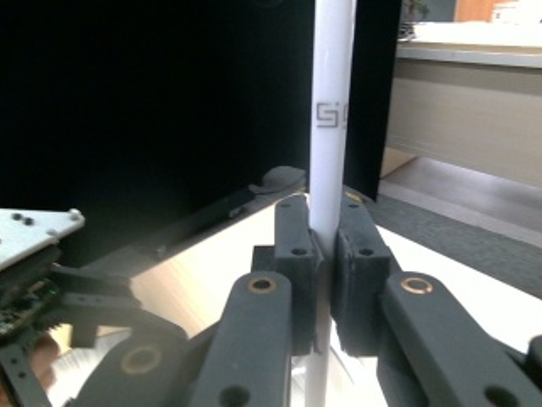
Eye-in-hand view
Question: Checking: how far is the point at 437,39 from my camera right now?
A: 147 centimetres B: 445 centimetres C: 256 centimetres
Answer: A

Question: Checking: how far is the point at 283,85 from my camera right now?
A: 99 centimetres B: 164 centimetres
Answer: B

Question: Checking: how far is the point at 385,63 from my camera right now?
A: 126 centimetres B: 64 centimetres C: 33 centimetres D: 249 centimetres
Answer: A

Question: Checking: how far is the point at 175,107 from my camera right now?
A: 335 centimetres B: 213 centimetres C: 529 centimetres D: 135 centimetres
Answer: D

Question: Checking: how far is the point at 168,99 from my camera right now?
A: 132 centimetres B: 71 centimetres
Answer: A

